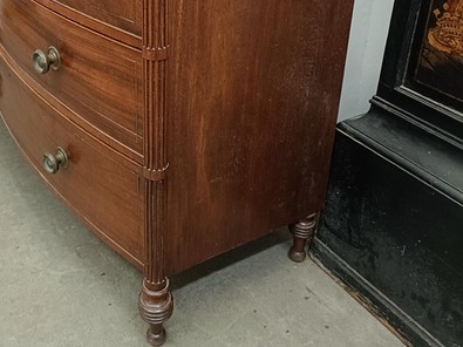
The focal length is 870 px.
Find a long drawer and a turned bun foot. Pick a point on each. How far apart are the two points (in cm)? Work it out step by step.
Long drawer: at (72, 163), depth ≈ 218.1 cm
Turned bun foot: at (301, 237), depth ≈ 233.4 cm
Gap in the image plane ≈ 63.8 cm
Depth gap = 233.4 − 218.1 = 15.3 cm
Straight-line distance = √(gap in the image plane² + depth gap²) = √(63.8² + 15.3²) = 65.6 cm
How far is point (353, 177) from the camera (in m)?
2.238
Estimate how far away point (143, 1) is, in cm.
183.2
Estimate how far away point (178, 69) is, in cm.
190.5
